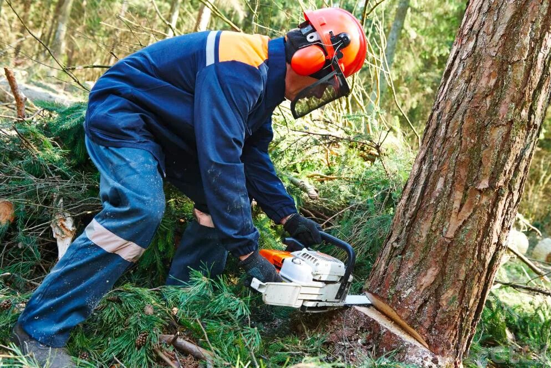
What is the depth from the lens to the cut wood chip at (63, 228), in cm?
287.3
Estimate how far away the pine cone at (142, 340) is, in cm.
215.4
